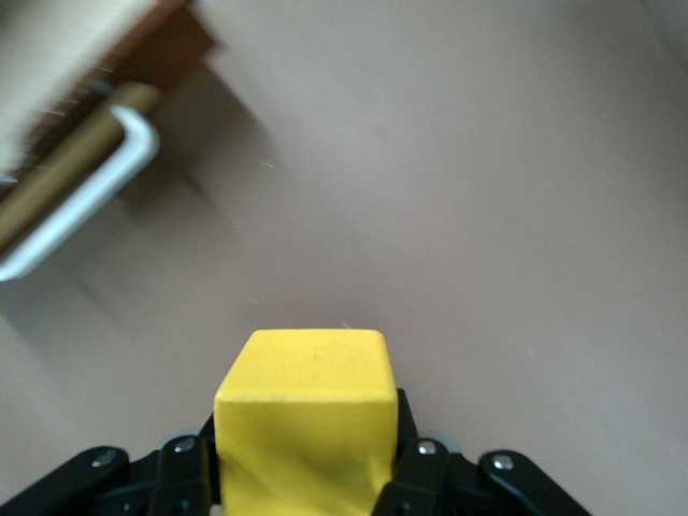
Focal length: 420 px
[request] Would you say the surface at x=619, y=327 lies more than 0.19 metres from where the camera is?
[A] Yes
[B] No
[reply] [A]
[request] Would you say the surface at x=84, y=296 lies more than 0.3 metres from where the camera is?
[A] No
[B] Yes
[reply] [B]
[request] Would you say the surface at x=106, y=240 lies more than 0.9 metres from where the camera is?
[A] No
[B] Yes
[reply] [A]
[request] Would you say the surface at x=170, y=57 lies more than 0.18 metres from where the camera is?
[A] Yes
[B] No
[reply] [A]
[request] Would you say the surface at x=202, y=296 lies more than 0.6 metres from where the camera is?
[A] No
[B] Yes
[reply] [A]
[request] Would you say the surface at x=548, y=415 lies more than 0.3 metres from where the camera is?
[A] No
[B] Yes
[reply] [B]
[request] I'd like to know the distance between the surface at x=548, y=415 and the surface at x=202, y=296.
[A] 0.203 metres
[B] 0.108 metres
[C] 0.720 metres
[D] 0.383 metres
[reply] [D]
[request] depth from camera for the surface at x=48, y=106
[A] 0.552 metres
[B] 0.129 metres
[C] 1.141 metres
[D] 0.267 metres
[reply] [D]
